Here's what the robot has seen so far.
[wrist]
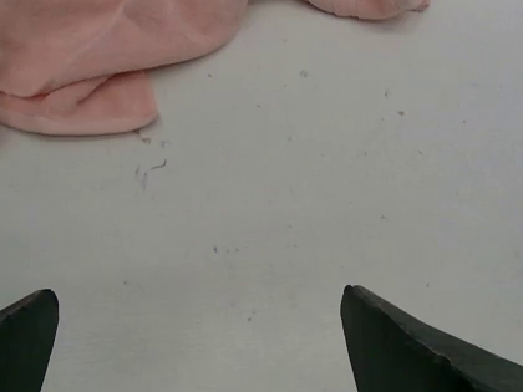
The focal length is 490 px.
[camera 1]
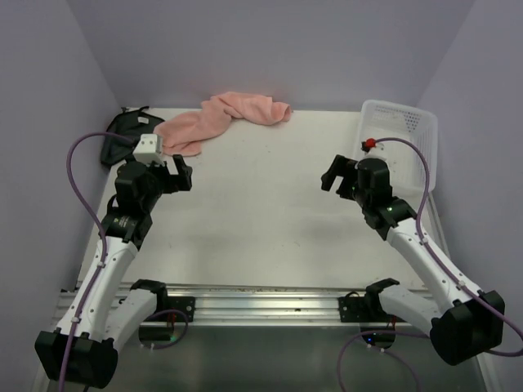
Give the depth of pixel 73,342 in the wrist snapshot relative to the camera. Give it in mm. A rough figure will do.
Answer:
It's 342 millimeters away.
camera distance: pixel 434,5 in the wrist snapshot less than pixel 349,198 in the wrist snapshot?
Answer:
No.
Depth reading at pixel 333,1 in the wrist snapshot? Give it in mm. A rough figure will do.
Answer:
About 540 millimeters from the camera.
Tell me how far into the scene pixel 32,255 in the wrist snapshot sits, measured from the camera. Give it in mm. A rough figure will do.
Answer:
Pixel 32,255 in the wrist snapshot sits about 363 millimeters away.
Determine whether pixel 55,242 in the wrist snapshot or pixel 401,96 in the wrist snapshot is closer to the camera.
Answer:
Pixel 55,242 in the wrist snapshot is nearer the lens.
